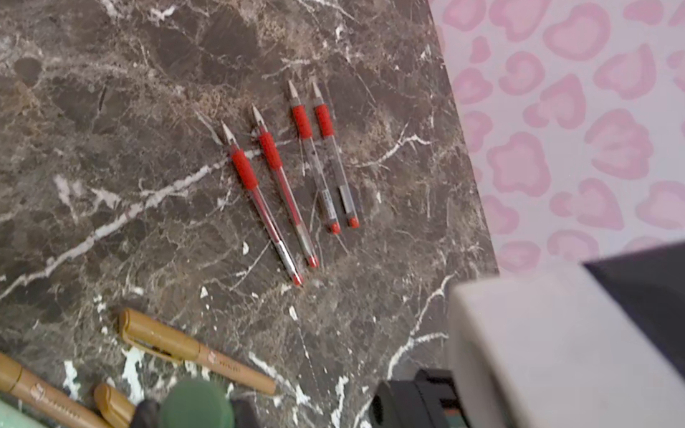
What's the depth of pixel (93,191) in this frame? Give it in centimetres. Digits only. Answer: 25.9
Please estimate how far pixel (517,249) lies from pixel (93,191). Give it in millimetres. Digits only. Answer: 722
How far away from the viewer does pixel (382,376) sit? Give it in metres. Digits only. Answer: 0.498
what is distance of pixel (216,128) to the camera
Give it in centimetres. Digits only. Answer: 35.5
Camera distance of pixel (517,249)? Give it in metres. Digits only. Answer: 0.862
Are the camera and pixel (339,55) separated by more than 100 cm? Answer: no
